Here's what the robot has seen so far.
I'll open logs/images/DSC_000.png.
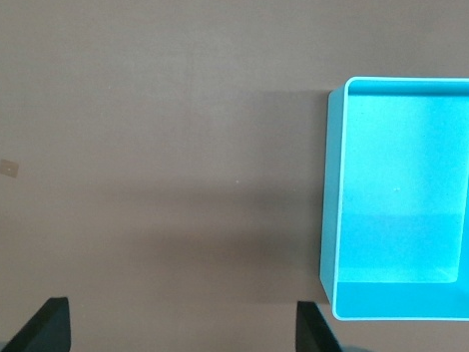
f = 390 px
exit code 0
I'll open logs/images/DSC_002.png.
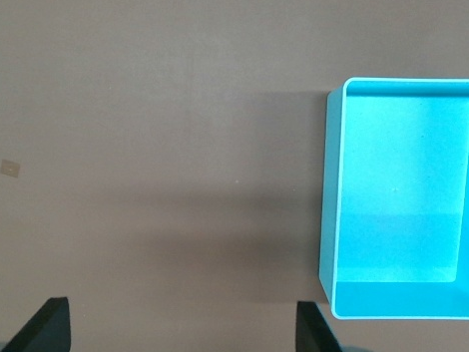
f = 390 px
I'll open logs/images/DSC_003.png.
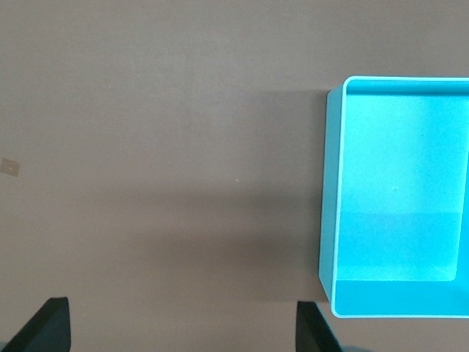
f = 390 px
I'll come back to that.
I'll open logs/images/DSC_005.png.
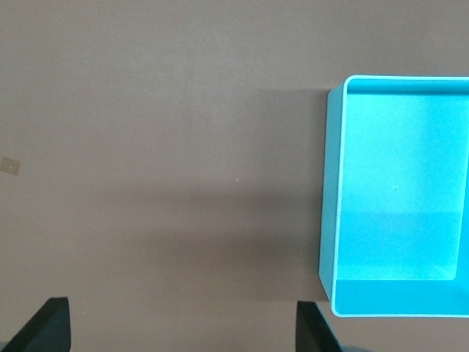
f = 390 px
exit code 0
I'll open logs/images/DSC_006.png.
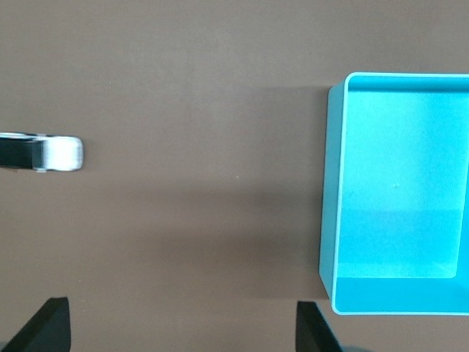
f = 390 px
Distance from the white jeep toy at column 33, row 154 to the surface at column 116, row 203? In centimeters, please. approx. 14.6 centimeters
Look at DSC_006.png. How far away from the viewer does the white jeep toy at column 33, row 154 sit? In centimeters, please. approx. 50.2 centimeters
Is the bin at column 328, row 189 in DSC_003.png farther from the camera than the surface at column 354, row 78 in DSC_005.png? yes
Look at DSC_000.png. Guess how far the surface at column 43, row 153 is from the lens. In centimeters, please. approx. 57.6 centimeters
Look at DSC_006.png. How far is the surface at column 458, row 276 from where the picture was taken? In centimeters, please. approx. 63.4 centimeters
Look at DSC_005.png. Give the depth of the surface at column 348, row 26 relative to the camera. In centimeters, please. approx. 58.0 centimeters
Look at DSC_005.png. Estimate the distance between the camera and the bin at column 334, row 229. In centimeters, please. approx. 52.6 centimeters
